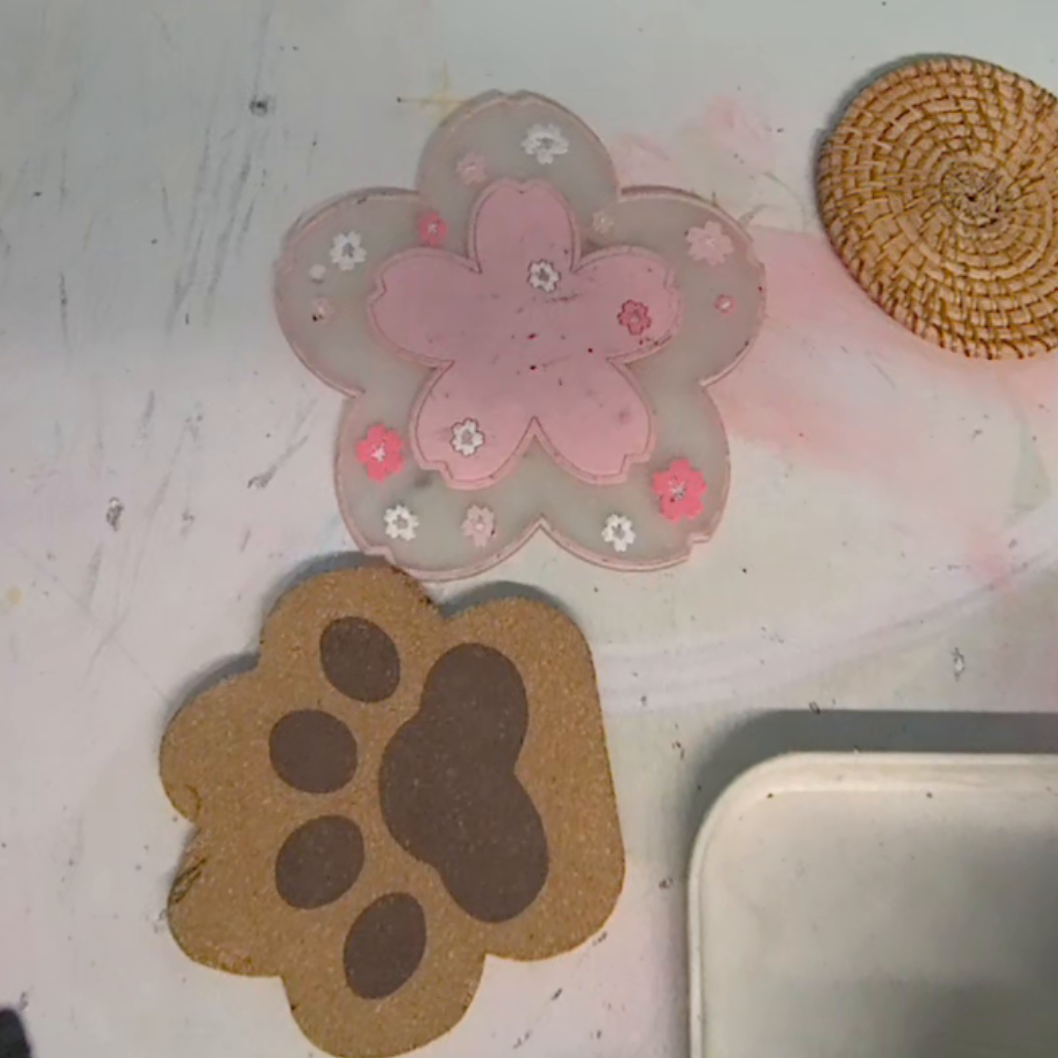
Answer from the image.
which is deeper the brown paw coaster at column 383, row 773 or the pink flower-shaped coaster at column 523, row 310 pink flower-shaped coaster
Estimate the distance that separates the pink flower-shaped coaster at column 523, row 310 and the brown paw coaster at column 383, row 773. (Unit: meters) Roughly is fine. 0.14
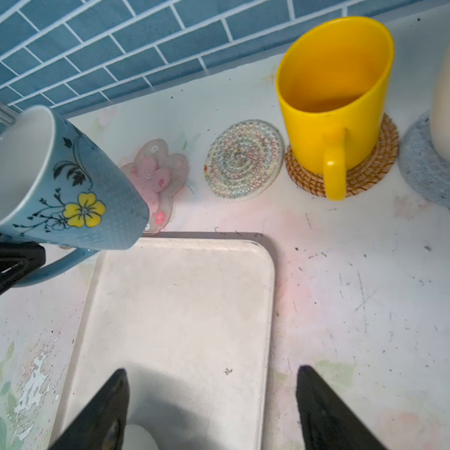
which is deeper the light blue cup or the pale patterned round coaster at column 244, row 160 pale patterned round coaster
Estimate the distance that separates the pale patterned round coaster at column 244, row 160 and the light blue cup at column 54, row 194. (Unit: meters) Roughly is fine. 0.23
